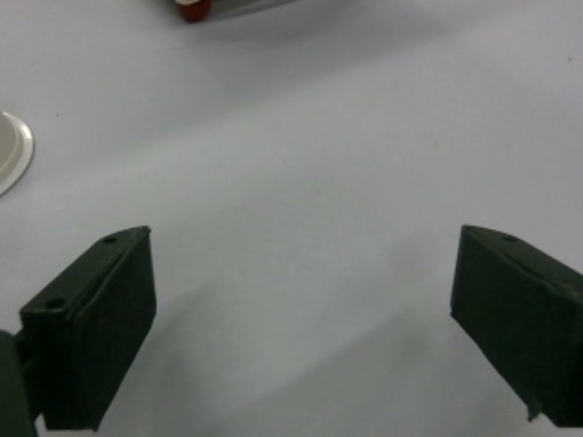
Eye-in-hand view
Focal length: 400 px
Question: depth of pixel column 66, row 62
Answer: 16.8 cm

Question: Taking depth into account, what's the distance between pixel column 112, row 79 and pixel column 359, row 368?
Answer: 14.8 cm

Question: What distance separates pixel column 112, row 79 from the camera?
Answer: 16.3 cm

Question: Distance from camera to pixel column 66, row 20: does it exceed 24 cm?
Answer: no

